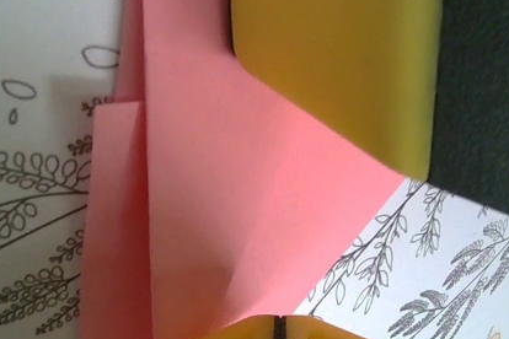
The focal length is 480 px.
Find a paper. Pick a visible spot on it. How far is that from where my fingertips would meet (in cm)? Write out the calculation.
Where the fingertips would meet: pixel (280, 336), depth ≈ 9.4 cm
Paper: pixel (114, 265), depth ≈ 8.4 cm
Ahead = object depth - fingertip depth = 8.4 - 9.4 = -1.0 cm
Right of the fingertips ≈ -2.9 cm
Down from the fingertips ≈ -1.6 cm
Straight-line distance = √(ahead² + right² + down²) = √((-1.0)² + (-2.9)² + (-1.6)²) = 3.5 cm
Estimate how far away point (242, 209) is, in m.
0.097
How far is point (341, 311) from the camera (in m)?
0.127
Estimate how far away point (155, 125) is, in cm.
8.1
